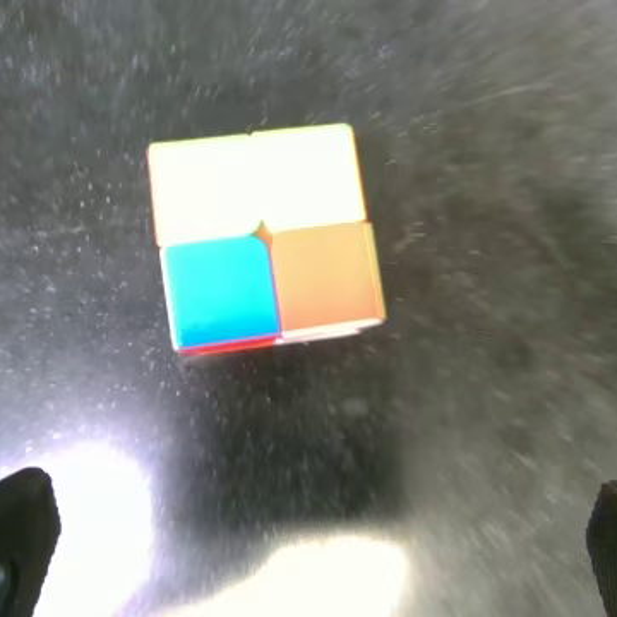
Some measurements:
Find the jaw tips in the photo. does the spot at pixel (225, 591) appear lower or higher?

Lower

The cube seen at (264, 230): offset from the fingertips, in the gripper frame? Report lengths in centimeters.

1.7 centimeters to the left / 2.4 centimeters up / 6.5 centimeters forward

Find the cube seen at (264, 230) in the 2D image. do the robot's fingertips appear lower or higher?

Lower

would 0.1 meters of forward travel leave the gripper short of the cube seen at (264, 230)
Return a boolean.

False

